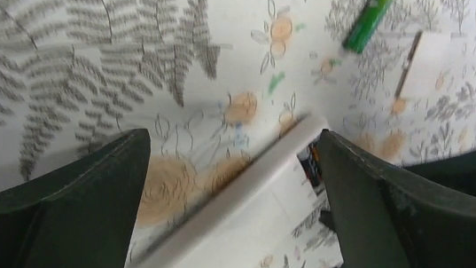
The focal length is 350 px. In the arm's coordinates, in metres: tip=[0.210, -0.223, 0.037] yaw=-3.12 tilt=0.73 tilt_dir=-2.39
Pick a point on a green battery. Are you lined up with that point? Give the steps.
Green battery: at (369, 21)
Spot straight below the gripper: (209, 118)
Error right in the image ≈ 0.094 m
Error up in the image ≈ 0.038 m
Image right, in the arm's axes = (cos(yaw), sin(yaw)) = (cos(-3.12), sin(-3.12)) = (-1.000, -0.022)
Image up, in the arm's axes = (-sin(yaw), cos(yaw)) = (0.022, -1.000)
Move = error right × image right + error up × image up = 0.094 × (-1.000, -0.022) + 0.038 × (0.022, -1.000) = (-0.093, -0.040) m
Goal = tip + move = (0.210, -0.223) + (-0.093, -0.040) = (0.117, -0.263) m
Distance to move = √((-0.093)² + (-0.040)²) = 0.101 m
Lined up (within 0.02 m)? 0.101 ≥ 0.02, so no
